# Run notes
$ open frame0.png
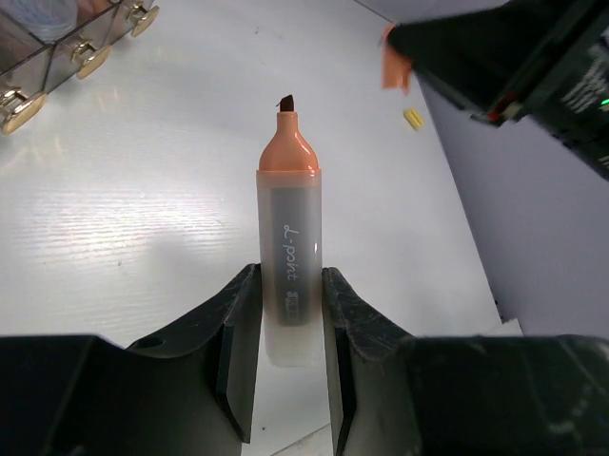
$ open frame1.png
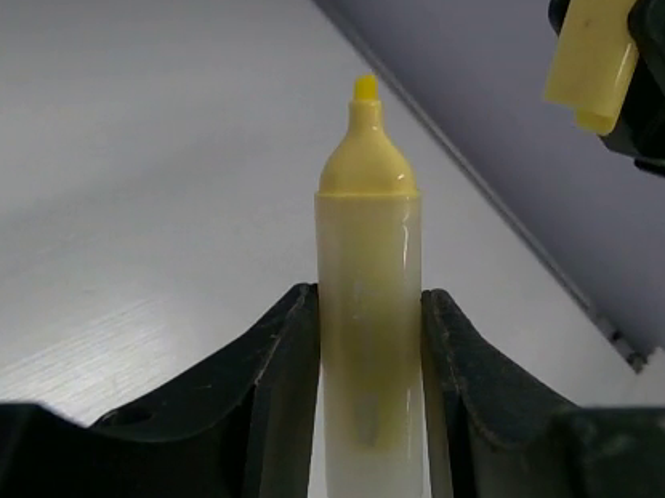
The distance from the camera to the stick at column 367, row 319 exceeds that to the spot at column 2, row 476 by 10.6 cm.
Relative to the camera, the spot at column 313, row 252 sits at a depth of 54.8 cm.
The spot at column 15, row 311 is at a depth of 41.2 cm.
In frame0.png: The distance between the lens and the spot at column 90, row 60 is 30.0 cm.
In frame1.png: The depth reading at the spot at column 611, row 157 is 66.0 cm.
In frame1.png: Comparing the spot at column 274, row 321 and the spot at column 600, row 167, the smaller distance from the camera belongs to the spot at column 274, row 321.
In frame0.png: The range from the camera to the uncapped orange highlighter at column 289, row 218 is 13.4 cm.
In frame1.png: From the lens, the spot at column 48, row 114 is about 50.6 cm away.
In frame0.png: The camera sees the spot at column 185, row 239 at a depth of 34.7 cm.
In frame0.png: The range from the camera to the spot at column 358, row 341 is 7.4 cm.
